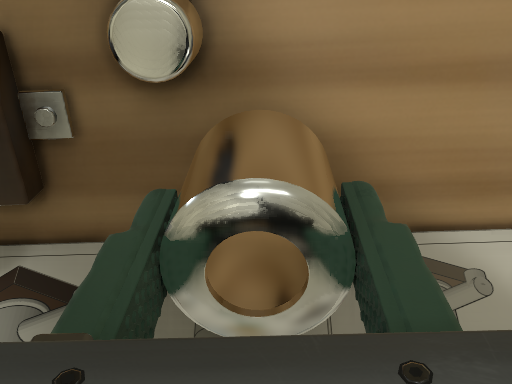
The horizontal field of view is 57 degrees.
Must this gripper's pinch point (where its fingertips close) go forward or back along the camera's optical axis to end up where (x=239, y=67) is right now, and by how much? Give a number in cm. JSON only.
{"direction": "forward", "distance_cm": 5.6}

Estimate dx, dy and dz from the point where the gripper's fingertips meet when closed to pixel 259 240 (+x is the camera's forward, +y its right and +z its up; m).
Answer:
(0.026, 0.000, -0.013)

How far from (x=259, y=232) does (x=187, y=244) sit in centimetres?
7.4

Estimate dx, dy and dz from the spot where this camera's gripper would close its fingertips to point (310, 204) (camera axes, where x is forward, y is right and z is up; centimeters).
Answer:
(-4.4, 1.2, 0.3)

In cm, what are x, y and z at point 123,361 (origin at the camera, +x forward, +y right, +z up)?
(7.3, -2.0, -2.6)

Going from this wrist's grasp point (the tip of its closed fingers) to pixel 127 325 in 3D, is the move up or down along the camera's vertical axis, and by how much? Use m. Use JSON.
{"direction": "down", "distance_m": 0.023}

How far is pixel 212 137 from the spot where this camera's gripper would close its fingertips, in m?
0.030

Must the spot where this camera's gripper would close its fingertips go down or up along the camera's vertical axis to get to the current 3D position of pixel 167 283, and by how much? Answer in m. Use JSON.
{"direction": "down", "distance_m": 0.019}

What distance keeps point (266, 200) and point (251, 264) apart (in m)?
0.062

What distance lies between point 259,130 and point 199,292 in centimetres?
5.5

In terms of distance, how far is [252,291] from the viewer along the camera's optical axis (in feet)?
0.526

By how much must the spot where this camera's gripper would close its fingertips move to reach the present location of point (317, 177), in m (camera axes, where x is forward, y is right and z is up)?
(-0.030, 0.016, 0.011)

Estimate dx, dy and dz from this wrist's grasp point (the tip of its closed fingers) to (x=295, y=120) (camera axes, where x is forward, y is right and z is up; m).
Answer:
(0.010, 0.013, 0.033)

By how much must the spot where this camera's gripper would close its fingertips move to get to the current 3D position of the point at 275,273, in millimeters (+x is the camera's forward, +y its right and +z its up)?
(5, 6, -22)

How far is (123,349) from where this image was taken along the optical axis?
75 mm

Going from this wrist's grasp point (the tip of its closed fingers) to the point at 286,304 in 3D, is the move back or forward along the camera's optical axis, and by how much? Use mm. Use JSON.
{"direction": "back", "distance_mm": 30}

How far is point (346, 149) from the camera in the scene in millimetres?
236

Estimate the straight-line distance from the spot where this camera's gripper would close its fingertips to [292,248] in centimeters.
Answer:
2.4

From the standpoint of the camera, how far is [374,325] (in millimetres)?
109

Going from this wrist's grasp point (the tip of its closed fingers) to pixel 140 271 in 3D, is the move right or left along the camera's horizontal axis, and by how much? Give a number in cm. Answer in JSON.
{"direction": "left", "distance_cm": 3.0}
